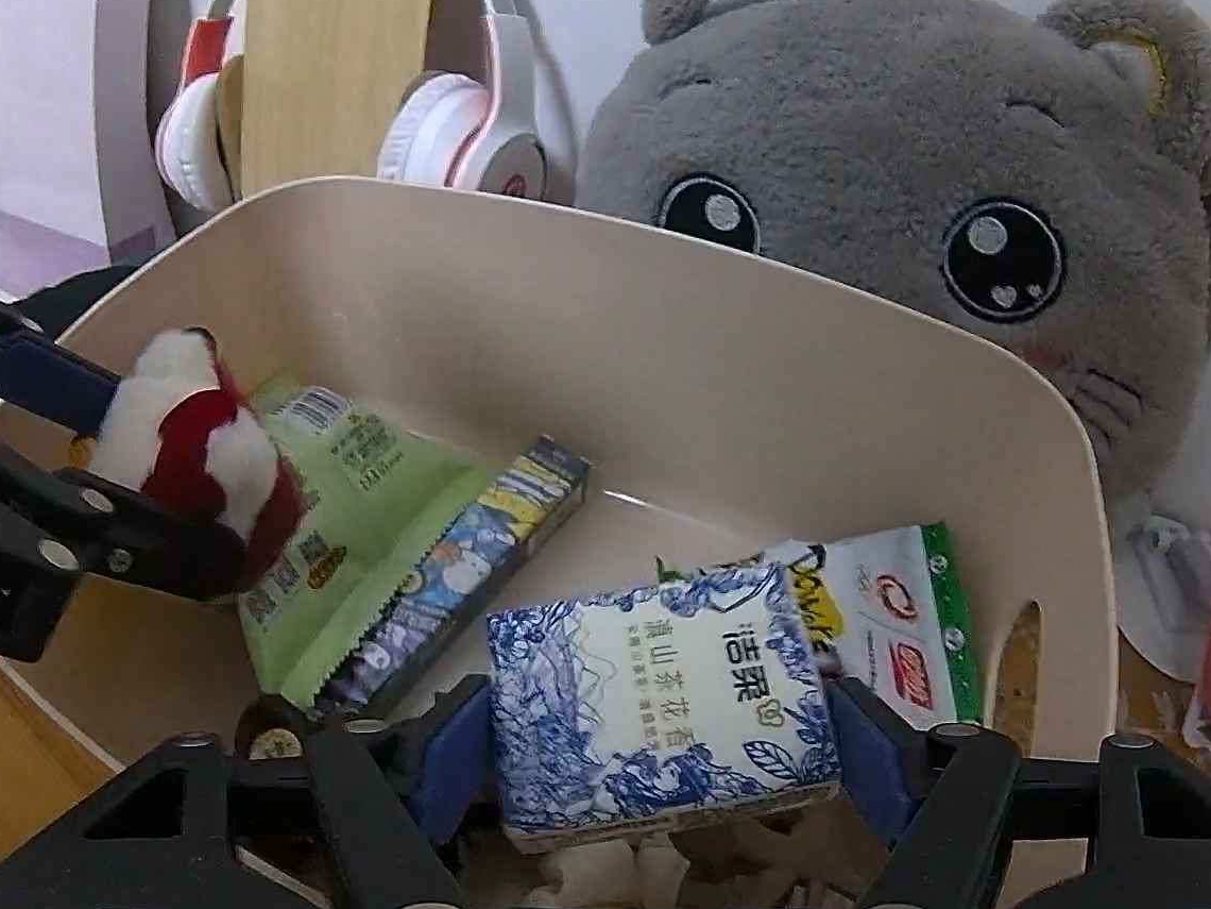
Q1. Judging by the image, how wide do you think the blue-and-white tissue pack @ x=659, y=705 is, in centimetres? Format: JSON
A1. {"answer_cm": 5.1}

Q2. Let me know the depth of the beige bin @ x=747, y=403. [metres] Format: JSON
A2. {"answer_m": 0.267}

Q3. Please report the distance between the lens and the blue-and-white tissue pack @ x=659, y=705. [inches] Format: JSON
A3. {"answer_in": 4.7}

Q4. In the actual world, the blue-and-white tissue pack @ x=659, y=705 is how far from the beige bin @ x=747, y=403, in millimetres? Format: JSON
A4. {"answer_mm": 163}

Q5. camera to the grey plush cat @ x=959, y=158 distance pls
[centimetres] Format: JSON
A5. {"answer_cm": 22.9}

